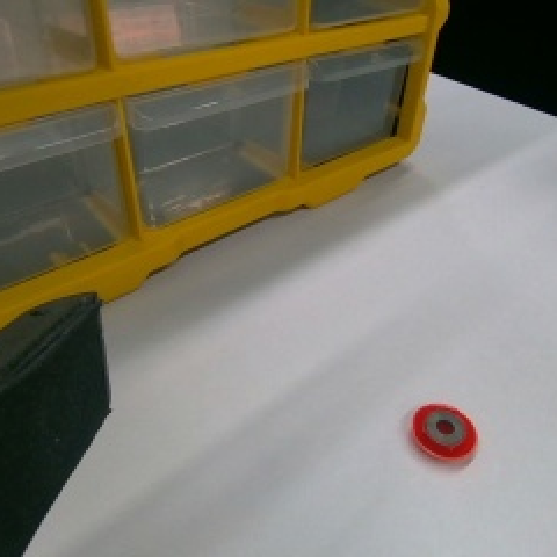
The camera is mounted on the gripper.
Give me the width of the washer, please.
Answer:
0.029 meters
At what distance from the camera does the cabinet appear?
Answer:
0.252 meters
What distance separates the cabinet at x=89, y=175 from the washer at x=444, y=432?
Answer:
0.210 meters
